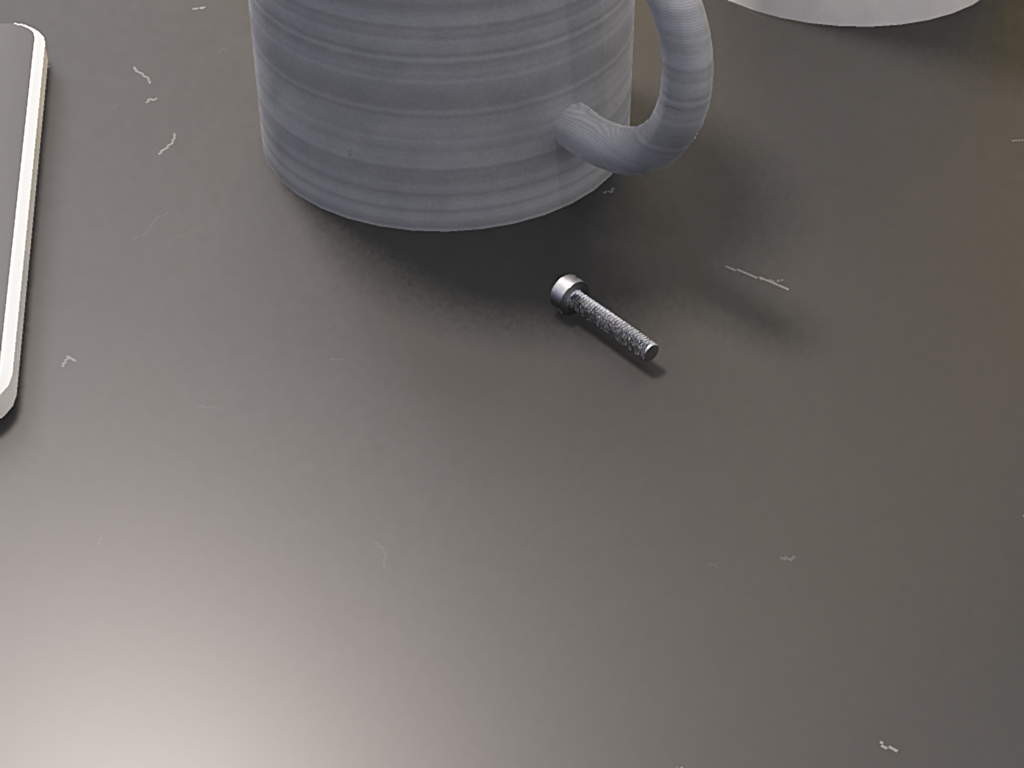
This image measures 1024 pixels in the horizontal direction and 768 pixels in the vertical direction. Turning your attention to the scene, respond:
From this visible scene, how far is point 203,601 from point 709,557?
3.40 inches

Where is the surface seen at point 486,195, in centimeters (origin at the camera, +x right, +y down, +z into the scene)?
(-0.5, -4.0, 39.8)

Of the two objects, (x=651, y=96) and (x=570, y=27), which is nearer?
(x=570, y=27)

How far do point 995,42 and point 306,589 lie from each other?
24.6 centimetres

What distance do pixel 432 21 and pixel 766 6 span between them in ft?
0.445

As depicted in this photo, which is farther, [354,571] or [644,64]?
[644,64]

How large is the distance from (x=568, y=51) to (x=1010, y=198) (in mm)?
104

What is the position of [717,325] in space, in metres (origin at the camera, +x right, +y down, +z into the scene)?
(0.041, -0.012, 0.376)

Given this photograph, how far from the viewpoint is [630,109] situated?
442 millimetres

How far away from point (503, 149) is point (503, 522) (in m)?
0.095

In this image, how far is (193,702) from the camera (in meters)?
0.299

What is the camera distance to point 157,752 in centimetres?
29.1

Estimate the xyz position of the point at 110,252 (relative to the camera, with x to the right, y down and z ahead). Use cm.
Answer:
(-8.5, -2.8, 39.7)

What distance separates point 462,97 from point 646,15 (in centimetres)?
11.2

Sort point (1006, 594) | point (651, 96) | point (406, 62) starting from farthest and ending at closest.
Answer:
point (651, 96) > point (406, 62) > point (1006, 594)

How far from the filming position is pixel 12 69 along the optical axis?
1.448 ft

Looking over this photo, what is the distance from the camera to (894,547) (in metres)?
0.326

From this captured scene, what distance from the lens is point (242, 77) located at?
0.455 m

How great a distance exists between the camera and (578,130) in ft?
1.285

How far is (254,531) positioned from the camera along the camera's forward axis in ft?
1.081

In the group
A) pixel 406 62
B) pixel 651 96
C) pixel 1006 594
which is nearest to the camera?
pixel 1006 594

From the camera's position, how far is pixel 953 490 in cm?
33.7

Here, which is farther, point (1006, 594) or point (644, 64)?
point (644, 64)
